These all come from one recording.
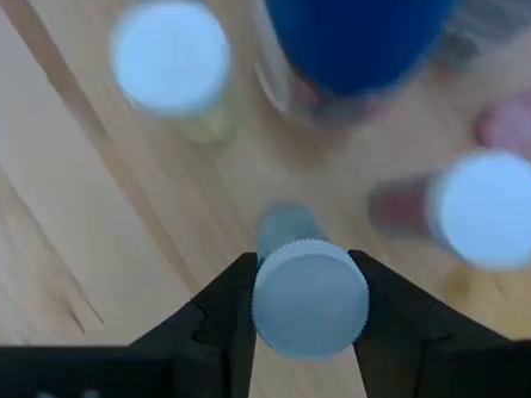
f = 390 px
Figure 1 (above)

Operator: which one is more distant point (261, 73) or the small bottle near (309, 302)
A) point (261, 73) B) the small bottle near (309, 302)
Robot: A)
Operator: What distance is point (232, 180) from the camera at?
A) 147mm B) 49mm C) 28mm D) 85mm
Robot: A)
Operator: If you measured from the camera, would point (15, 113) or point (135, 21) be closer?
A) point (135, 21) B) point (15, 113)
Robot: A)
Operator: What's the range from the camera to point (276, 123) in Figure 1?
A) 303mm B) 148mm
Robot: B)
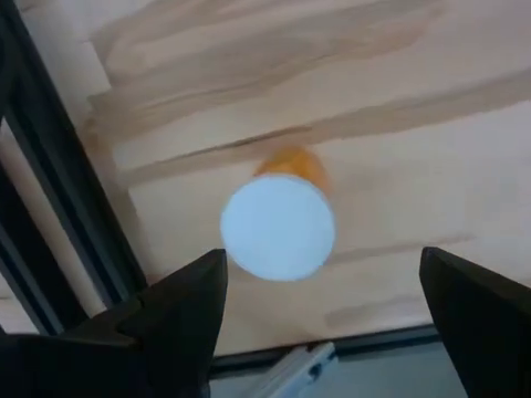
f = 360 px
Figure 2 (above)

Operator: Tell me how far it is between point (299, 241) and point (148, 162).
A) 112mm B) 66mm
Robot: A)
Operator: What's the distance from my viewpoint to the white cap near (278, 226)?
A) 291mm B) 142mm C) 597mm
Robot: B)
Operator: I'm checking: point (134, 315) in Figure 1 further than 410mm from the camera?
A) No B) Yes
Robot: A)
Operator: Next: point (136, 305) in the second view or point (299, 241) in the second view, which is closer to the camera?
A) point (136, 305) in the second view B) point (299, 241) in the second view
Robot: A)
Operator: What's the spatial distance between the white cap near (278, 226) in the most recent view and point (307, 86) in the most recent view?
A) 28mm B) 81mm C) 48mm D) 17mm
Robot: B)
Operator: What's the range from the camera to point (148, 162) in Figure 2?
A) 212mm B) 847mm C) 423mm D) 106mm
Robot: A)
